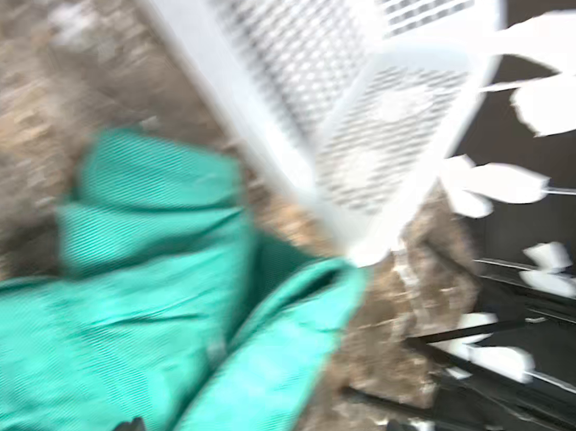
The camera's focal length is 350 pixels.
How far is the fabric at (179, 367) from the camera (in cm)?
19.0
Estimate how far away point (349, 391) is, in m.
0.437
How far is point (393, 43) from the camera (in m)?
0.354
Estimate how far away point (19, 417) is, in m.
0.174
